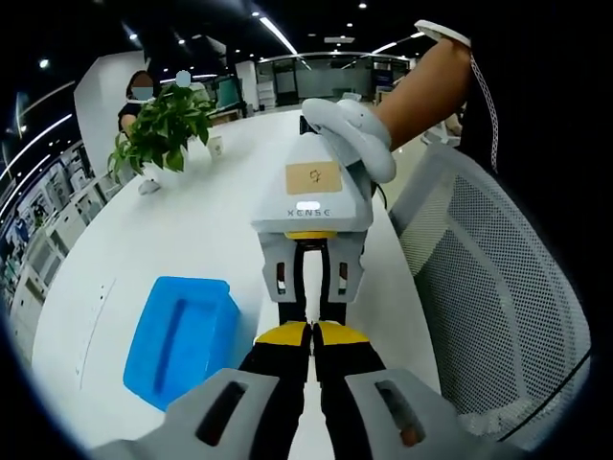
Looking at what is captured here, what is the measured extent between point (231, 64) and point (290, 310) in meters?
2.11

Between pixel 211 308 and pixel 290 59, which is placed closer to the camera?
pixel 211 308

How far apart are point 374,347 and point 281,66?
6.56 metres

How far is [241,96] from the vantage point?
4.687 ft

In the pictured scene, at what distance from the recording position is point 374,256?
0.28 m

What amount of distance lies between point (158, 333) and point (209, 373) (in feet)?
0.38

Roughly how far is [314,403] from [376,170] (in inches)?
8.30

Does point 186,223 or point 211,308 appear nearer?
point 211,308

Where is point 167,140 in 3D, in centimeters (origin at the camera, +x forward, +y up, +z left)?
(42.5, 25.5, 40.6)

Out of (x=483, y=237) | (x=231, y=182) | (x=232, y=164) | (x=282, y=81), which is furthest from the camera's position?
(x=282, y=81)

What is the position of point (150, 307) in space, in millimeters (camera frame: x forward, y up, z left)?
(185, -98, 204)

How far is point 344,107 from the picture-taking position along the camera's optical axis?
8.5 centimetres

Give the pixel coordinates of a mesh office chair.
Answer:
[497, 287]

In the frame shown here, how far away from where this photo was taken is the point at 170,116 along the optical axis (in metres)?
0.38

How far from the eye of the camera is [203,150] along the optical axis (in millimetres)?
841

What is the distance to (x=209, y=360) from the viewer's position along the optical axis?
0.14 metres

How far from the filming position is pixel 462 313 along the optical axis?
195 millimetres

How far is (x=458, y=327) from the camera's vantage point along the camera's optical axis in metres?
0.19
